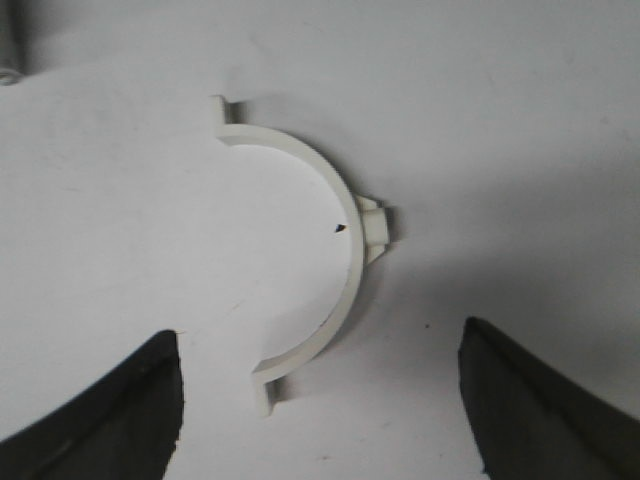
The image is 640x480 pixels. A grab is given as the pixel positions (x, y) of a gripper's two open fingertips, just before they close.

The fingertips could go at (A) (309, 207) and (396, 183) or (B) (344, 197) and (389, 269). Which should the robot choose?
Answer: A

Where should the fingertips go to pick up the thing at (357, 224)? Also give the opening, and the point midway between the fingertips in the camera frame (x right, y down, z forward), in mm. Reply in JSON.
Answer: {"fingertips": [[325, 240], [409, 226]], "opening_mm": 42, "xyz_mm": [25, 2, 242]}

